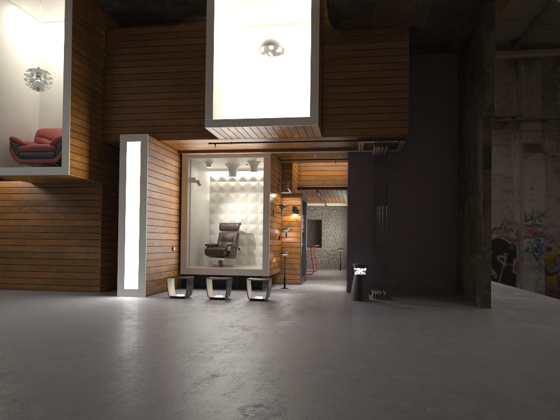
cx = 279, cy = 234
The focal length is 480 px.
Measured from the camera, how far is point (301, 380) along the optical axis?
12.2 ft

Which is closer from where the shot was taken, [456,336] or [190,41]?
[456,336]

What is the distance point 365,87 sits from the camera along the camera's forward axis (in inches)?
356

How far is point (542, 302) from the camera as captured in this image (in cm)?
910

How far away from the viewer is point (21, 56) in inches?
376

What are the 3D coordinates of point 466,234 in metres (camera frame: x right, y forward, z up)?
(3.55, 9.21, -0.01)

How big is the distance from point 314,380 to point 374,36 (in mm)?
7321

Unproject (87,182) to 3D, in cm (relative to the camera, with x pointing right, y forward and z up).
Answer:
(-392, 986, 104)

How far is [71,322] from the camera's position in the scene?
618 centimetres

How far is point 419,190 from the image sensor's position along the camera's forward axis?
10.2 m

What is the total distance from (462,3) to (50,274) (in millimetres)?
9244

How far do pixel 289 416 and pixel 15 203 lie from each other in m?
9.24

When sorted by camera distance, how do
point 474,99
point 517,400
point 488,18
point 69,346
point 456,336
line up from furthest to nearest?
point 474,99 > point 488,18 > point 456,336 > point 69,346 > point 517,400

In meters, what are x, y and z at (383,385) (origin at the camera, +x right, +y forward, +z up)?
(0.77, 3.62, -1.13)

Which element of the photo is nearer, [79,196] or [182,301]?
[182,301]

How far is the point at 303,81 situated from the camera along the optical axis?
10020mm

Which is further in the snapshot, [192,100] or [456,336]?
[192,100]

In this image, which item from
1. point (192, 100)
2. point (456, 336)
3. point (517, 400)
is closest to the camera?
point (517, 400)

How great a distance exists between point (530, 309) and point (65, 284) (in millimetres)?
8732

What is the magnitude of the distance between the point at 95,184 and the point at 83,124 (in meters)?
1.28

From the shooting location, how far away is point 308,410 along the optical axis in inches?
121

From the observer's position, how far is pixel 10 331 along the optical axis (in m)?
5.58

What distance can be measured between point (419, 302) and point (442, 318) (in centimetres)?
186
